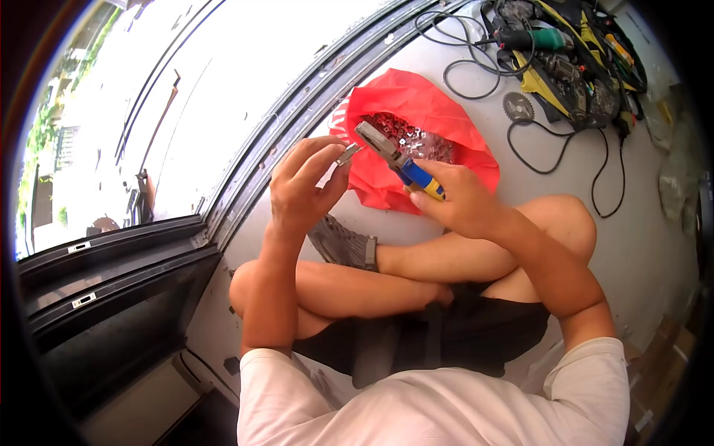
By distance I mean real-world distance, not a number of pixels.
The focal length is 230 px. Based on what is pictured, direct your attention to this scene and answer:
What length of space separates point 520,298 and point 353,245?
1.183 ft

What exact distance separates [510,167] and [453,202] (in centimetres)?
37.9

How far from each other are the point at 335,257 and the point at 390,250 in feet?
0.39

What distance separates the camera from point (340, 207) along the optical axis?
1.896 ft

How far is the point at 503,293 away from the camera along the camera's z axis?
34.8 cm

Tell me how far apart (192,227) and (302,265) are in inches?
20.19

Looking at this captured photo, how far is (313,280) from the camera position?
416 mm

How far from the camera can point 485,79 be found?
44.9cm

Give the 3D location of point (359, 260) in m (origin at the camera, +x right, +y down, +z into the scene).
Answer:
(-0.013, 0.068, 0.492)

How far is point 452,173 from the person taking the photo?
24.2 centimetres

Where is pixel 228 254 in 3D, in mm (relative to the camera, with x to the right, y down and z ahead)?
(-458, 86, 668)

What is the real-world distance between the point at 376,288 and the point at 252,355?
10.63 inches

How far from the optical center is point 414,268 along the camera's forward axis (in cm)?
44.2

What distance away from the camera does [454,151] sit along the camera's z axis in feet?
1.59

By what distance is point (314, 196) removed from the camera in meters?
0.25

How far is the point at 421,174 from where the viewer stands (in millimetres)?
256

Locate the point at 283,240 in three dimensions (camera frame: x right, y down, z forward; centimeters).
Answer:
(-10.5, 1.5, 28.2)

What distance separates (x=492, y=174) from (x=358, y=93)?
13.10 inches
